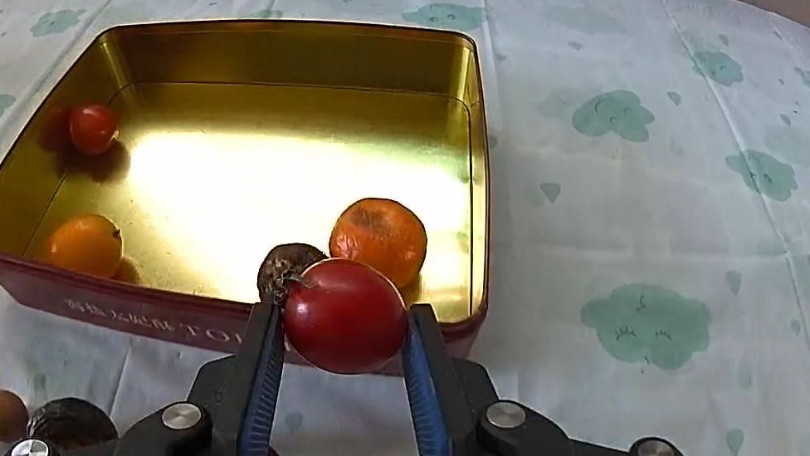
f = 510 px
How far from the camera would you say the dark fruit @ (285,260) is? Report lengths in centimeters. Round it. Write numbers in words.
twenty-one centimetres
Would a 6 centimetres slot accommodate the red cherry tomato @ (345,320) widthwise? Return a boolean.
true
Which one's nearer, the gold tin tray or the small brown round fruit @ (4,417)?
the small brown round fruit
